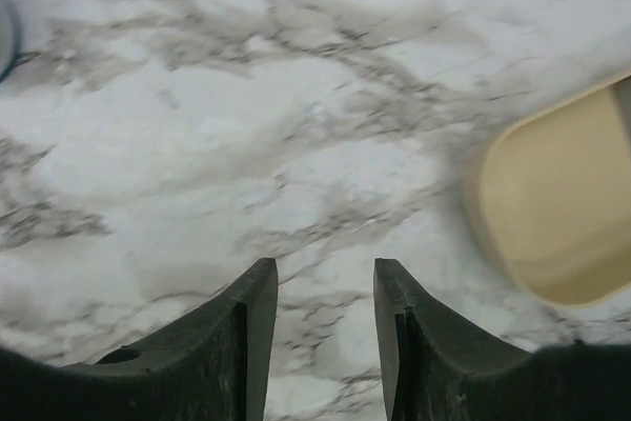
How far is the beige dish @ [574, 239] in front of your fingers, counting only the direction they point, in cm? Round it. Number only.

8

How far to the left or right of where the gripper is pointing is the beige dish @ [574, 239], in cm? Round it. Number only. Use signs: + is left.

-14

